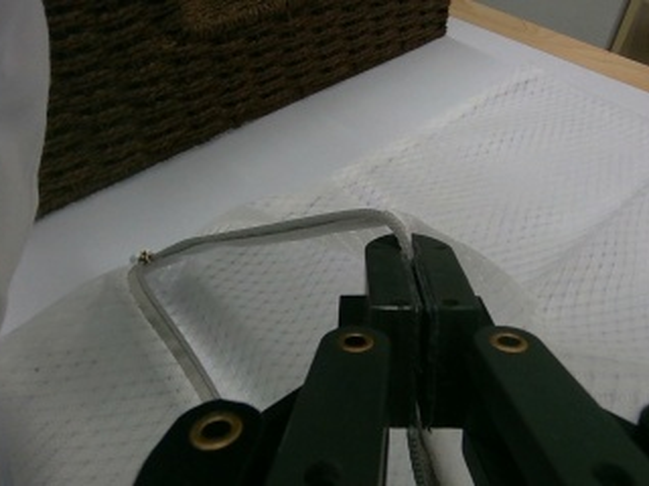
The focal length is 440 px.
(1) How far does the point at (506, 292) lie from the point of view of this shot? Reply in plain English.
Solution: The distance from the camera to the point at (506, 292) comes out to 7.8in.
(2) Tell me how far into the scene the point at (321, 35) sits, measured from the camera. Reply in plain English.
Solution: The distance from the camera to the point at (321, 35) is 12.0in.
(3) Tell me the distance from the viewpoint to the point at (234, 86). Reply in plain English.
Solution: Along the camera's viewing axis, the point at (234, 86) is 11.3in out.
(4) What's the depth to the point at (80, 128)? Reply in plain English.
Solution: The z-distance from the camera to the point at (80, 128) is 9.8in.
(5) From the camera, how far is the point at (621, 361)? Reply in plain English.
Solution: The point at (621, 361) is at a depth of 6.7in.
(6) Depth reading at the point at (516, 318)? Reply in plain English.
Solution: Measured from the camera, the point at (516, 318) is 7.4in away.
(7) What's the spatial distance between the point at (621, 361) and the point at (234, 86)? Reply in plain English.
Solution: The distance of the point at (621, 361) from the point at (234, 86) is about 10.3in.
